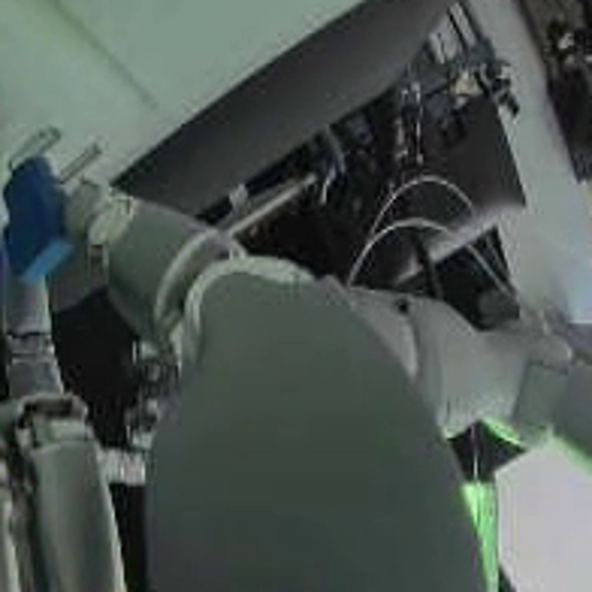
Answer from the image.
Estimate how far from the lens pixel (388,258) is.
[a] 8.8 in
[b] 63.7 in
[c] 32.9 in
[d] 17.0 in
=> b
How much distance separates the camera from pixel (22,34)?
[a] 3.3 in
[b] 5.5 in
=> a
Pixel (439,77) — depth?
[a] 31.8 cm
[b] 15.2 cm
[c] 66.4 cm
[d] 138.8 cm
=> d
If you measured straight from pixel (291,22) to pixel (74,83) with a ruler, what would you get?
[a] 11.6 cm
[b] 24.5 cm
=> a
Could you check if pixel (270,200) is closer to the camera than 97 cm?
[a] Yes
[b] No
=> b
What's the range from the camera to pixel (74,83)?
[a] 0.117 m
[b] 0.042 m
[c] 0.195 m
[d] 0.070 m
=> a
